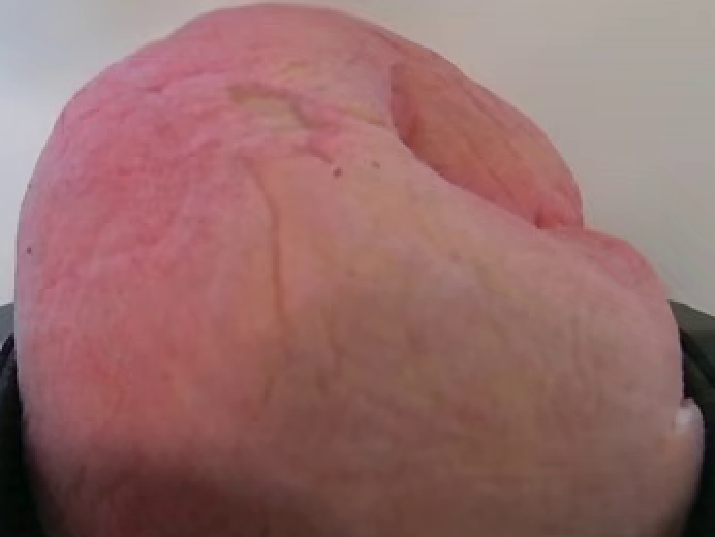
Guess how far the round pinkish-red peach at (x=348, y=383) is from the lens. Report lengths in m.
0.057 m.
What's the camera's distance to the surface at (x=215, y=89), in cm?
7.0 cm.
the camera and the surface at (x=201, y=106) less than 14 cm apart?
Yes.
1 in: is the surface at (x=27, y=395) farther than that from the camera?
Yes.
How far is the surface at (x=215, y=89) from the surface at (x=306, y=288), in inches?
0.9 in.
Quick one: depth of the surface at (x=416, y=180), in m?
0.064 m.
